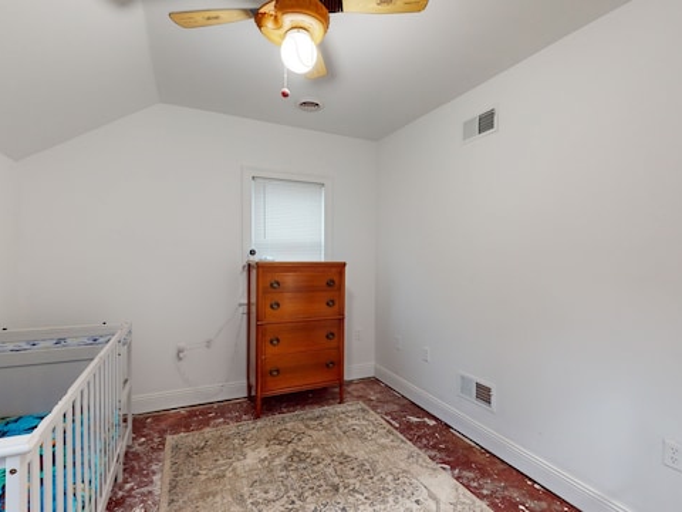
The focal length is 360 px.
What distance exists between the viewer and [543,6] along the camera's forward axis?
1.63 m

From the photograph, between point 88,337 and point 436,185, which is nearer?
point 88,337

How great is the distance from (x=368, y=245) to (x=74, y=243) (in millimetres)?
2353

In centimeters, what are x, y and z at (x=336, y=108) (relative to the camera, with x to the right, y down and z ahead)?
(-4, -111, 274)

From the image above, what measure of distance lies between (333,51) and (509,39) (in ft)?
3.01

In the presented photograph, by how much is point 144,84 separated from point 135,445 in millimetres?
2288

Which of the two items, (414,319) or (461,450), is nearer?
(461,450)

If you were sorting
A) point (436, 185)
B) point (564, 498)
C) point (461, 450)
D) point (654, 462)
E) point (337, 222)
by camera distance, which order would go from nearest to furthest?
point (654, 462) → point (564, 498) → point (461, 450) → point (436, 185) → point (337, 222)

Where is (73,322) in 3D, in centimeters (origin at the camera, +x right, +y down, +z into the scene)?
(-186, 46, 248)

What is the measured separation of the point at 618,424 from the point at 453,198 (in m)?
1.56

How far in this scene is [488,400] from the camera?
2.26 meters

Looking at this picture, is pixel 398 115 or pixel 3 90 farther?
pixel 398 115

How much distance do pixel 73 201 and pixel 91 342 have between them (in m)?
1.10

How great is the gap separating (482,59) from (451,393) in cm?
214

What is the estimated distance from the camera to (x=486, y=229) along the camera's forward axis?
2303 mm

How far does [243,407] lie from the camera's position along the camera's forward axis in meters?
2.78

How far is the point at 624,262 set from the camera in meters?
1.60

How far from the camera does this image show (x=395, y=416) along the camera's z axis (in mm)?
2687

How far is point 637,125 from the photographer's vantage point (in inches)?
61.3

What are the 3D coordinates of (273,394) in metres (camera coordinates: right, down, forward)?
(-0.50, 1.01, 2.63)

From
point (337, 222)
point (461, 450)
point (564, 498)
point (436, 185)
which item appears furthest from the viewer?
point (337, 222)

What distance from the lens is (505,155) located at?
2161 millimetres

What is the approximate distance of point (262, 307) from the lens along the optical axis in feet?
8.51
